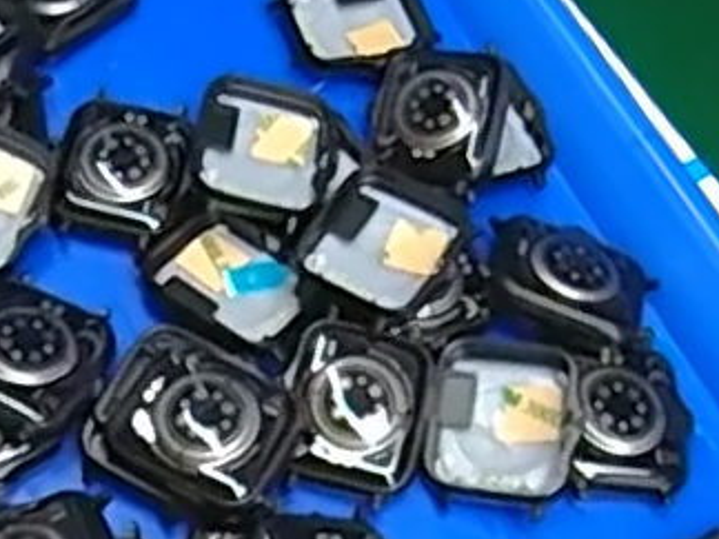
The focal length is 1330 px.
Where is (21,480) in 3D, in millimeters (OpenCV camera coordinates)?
(-83, 52, 322)

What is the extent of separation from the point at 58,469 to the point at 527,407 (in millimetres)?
122

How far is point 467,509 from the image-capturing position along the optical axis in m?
0.340

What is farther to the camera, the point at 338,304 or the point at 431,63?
the point at 431,63

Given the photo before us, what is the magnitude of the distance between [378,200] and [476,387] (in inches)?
2.28

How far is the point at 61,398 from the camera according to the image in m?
0.319

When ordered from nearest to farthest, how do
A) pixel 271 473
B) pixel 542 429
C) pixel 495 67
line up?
pixel 271 473
pixel 542 429
pixel 495 67

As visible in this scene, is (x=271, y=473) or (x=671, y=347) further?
(x=671, y=347)

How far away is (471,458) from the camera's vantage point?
346mm

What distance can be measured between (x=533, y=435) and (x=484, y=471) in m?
0.017

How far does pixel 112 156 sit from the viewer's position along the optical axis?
0.366 m

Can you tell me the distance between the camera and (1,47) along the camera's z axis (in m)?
0.356

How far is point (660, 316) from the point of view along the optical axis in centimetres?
37.8

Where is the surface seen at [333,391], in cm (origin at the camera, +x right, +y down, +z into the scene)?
(-0.6, 3.1, 33.4)

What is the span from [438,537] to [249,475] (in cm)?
5.5

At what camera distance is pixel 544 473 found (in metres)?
0.340

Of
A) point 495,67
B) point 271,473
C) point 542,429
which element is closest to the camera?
point 271,473

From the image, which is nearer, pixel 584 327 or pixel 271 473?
pixel 271 473

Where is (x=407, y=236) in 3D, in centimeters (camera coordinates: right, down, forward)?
(1.3, -0.9, 36.5)

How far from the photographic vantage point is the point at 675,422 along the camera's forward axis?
1.161 feet

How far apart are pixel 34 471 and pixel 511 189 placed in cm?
15.9

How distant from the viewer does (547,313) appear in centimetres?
36.2

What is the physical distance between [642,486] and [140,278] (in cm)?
14.2
